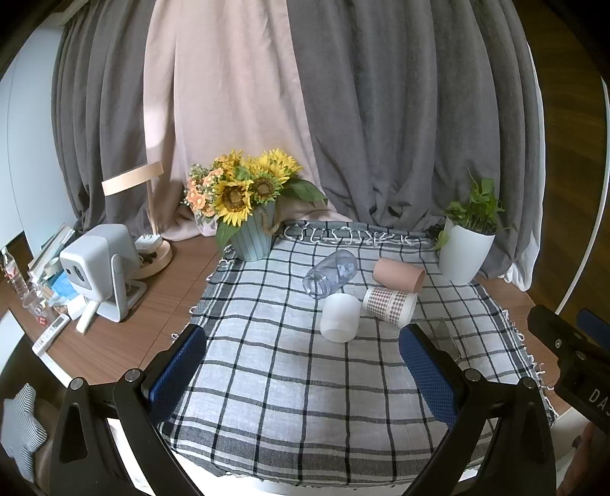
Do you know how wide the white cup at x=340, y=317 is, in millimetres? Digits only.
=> 64
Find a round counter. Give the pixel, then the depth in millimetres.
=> No round counter in this image
